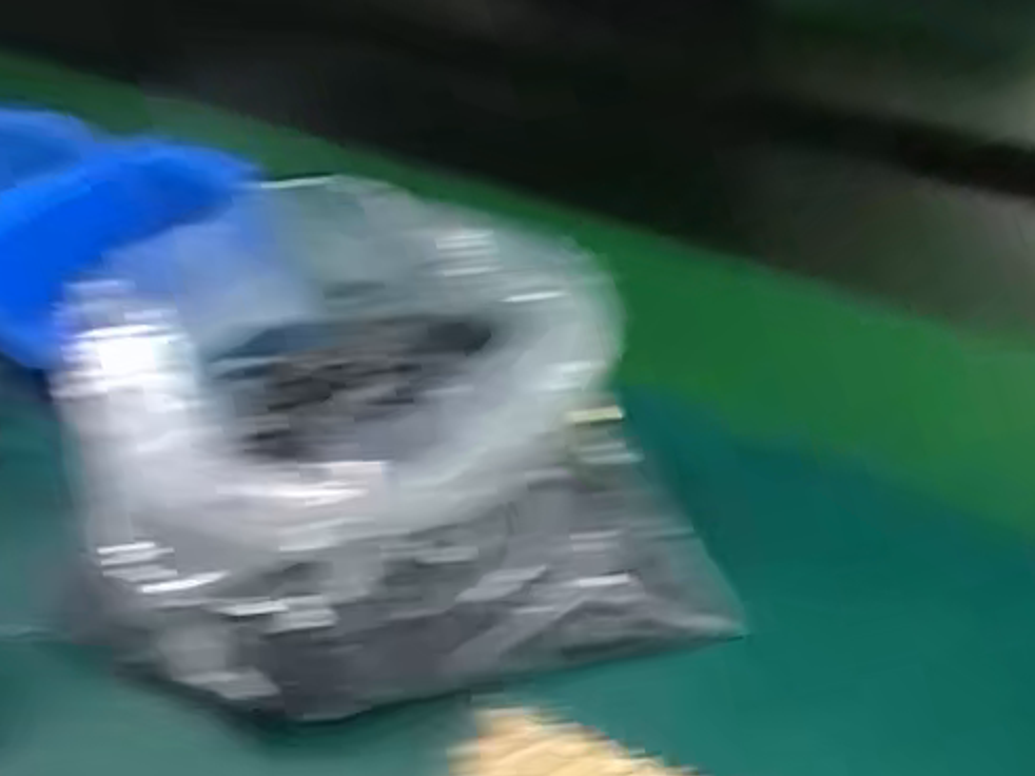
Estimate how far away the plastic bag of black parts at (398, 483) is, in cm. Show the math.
Edges: (66, 609), (743, 609)
True size ≈ 25.6 cm
Apparent size = 743 - 66 = 677 px
Focal length ≈ 1240 px
Depth = focal length × true size / apparent size = 1240 × 25.6 / 677 = 46.9 cm
